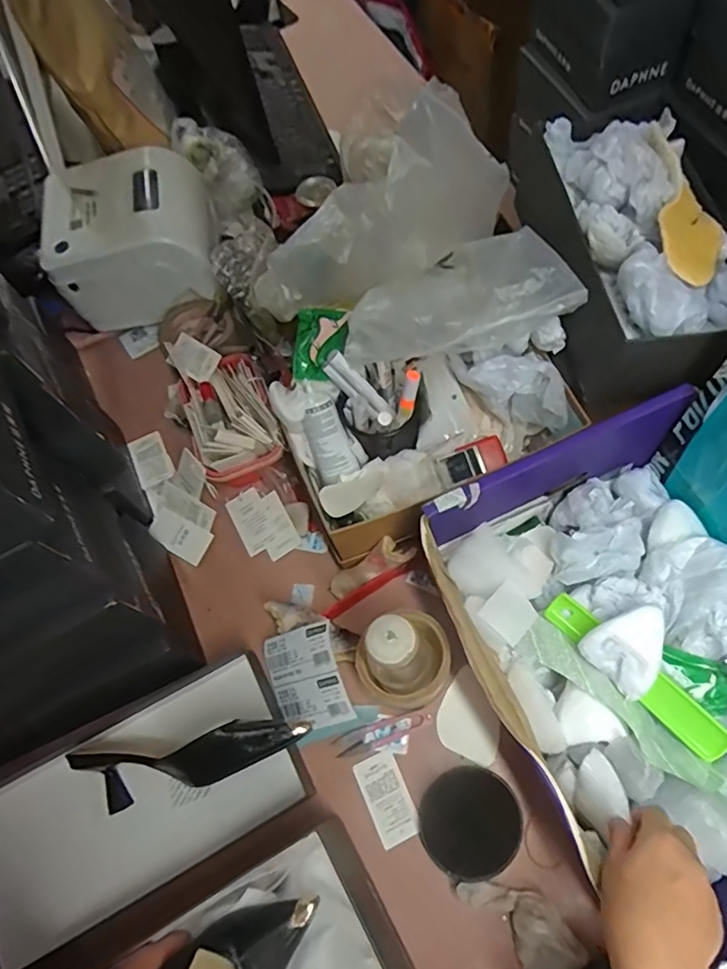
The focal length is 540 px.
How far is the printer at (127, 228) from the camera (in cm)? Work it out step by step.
Endpoints: (128, 150), (127, 329)
Actual size ≈ 23.7 cm
Apparent size = √((128 - 127)² + (329 - 150)²) = 179 px
Distance from the camera = focal length · actual size / apparent size = 540 · 23.7 / 179 = 71.5 cm
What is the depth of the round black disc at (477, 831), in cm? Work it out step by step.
Endpoints: (470, 764), (470, 883)
Actual size ≈ 11.4 cm
Apparent size = 883 - 764 = 119 px
Distance from the camera = focal length · actual size / apparent size = 540 · 11.4 / 119 = 51.7 cm
